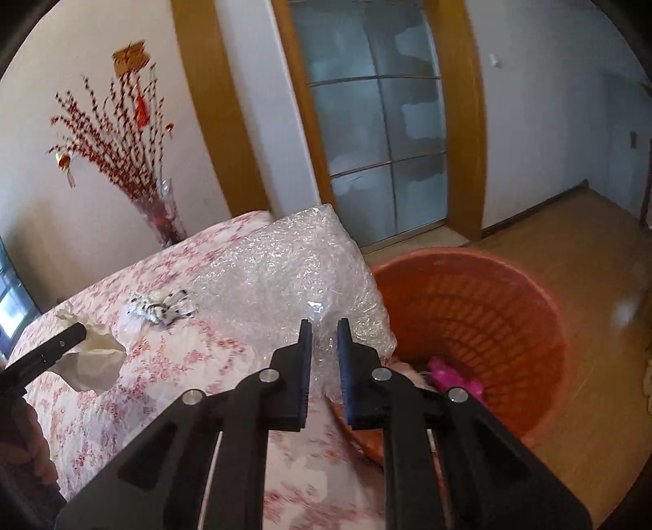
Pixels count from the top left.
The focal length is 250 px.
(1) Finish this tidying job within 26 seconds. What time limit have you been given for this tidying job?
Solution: The time limit is 26 seconds.
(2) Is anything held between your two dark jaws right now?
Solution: No, the jaws are open with nothing held between them.
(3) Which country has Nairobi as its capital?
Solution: Kenya
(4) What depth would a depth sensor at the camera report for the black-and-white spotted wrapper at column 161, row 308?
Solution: 0.29 m
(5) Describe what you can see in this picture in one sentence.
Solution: Open dark gripper jaws face a surface covered in pink-and-white floral fabric with clear bubble wrap, crumpled pale paper and a spotted black-and-white item on it, beside an orange basket, with a vase of red-berried branches and a glass-paned door behind.
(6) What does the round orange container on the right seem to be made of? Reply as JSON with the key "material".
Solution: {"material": "plastic"}
